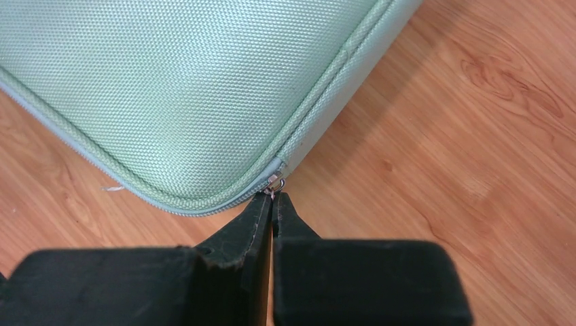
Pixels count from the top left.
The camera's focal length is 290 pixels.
**how far is pixel (556, 21) from pixel (567, 153) in real life
Report lengths in cm.**
10.0 centimeters

**From where this photo was taken, how far away is pixel (567, 153), in cm?**
21.0 centimeters

**Length of the straight line joining pixel (361, 221) and pixel (164, 119), in cm?**
15.1 centimeters

